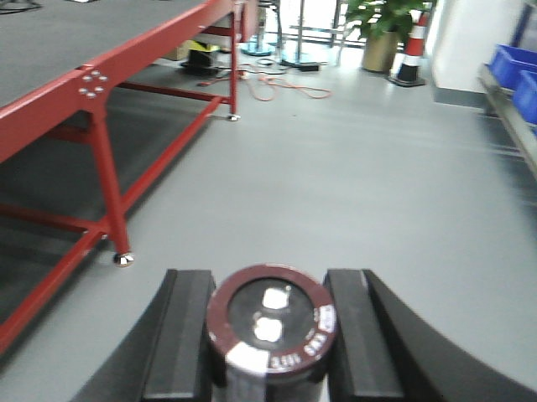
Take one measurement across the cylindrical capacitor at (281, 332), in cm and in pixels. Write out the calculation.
Real span: about 2.9 cm
Edges: (208, 332), (334, 332)
Span in pixels = 334 - 208 = 126 px
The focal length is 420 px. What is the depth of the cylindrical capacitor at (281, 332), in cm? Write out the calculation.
Distance = focal length * real span / span in pixels = 420 * 2.9 / 126 = 9.7 cm
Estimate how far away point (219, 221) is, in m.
1.835
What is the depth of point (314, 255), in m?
1.684
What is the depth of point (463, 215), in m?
1.895
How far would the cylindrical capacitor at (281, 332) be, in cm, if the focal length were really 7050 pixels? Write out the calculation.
Distance = focal length * real span / span in pixels = 7050 * 2.9 / 126 = 162.3 cm
